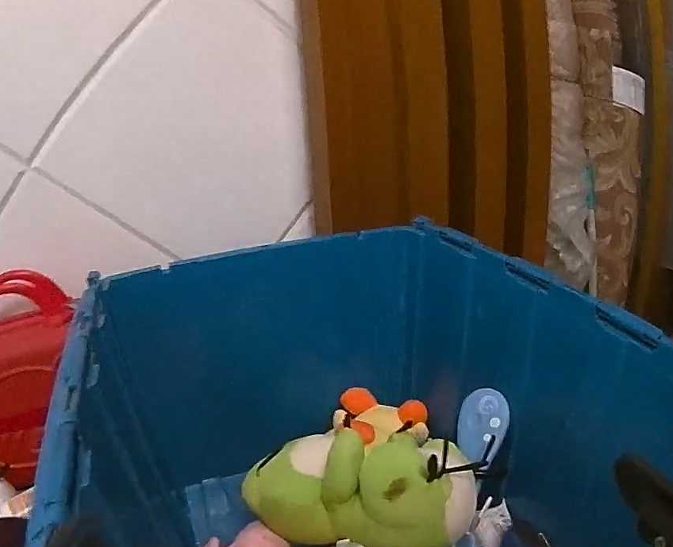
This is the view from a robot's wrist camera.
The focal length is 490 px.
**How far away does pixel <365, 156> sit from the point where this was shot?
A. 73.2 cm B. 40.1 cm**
A

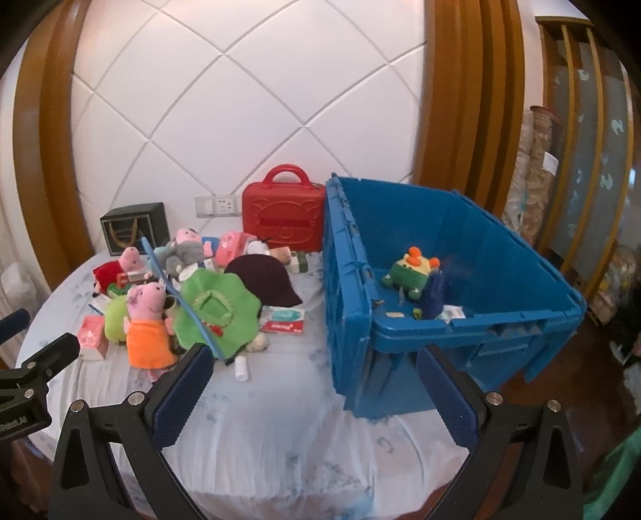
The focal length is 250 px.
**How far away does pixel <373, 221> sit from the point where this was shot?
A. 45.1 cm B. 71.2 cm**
B

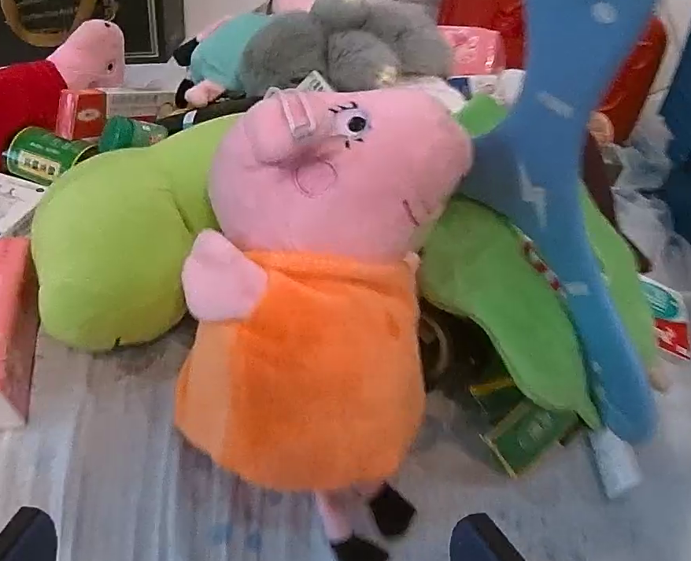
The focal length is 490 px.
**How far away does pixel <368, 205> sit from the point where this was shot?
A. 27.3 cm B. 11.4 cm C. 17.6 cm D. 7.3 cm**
C

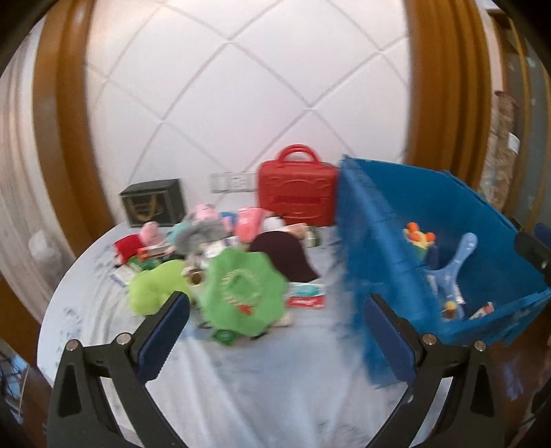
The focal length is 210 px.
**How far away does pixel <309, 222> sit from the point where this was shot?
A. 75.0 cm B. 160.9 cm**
A

